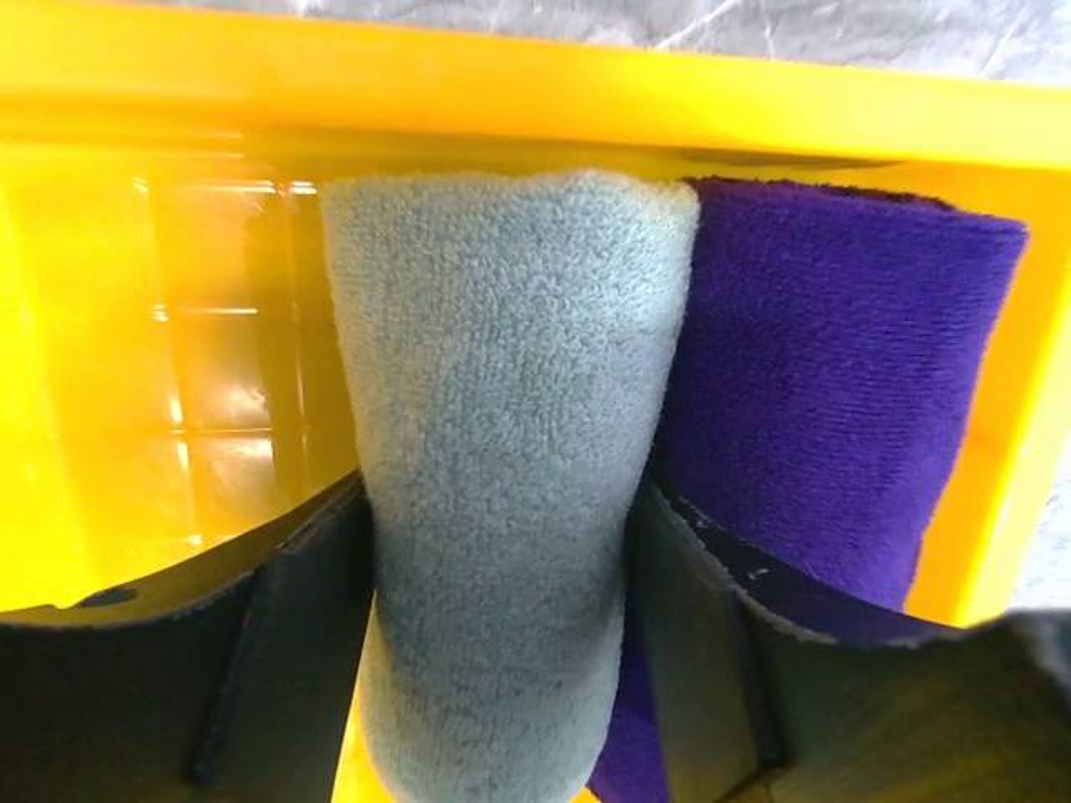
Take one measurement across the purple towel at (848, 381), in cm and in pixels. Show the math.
True size ≈ 5.1 cm
Opposite edges: (683, 327), (964, 419)
Size in the image = sqrt((964 - 683)^2 + (419 - 327)^2) = 296 px
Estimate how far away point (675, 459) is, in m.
0.128
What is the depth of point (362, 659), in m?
0.139
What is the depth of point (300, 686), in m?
0.097
